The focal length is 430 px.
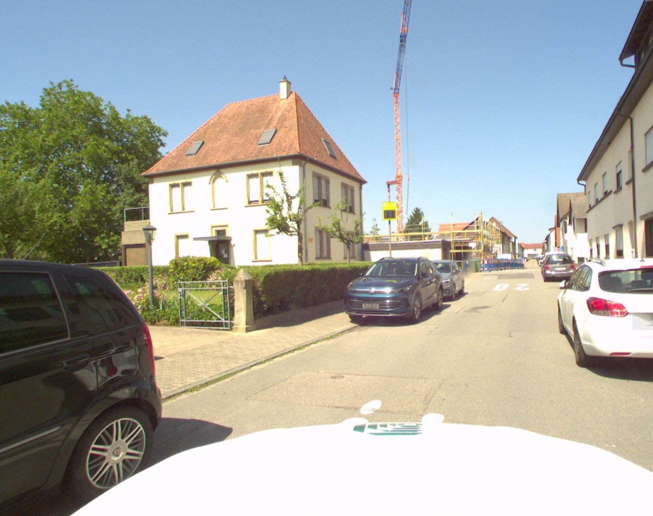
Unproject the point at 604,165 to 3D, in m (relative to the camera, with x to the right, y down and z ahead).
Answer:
(15.62, -5.13, 22.13)

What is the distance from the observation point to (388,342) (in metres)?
8.19

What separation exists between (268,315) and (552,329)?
6.45 metres

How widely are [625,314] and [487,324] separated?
4.84m

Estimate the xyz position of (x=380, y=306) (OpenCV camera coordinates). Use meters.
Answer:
(1.30, 1.13, 9.99)

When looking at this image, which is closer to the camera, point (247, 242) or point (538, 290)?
point (538, 290)

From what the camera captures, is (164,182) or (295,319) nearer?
(295,319)

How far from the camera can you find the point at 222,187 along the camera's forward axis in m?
28.5

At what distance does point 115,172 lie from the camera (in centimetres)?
4282

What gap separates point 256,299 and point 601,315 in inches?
288

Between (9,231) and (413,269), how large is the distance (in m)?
12.4

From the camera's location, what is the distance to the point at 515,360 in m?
6.08

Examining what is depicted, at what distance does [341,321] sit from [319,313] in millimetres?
1522

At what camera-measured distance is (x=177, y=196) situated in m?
30.3

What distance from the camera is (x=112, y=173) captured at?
141ft

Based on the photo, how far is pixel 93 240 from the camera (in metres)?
42.1

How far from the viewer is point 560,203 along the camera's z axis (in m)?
55.8

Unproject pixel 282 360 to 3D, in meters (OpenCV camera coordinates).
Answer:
(-0.69, 1.67, 7.15)

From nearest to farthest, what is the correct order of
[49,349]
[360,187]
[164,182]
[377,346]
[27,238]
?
[49,349] → [377,346] → [27,238] → [164,182] → [360,187]

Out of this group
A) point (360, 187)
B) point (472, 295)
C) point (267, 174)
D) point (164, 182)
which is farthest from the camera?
point (360, 187)

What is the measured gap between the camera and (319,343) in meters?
8.57

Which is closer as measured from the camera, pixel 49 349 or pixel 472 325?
pixel 49 349

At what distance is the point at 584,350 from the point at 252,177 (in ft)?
80.0
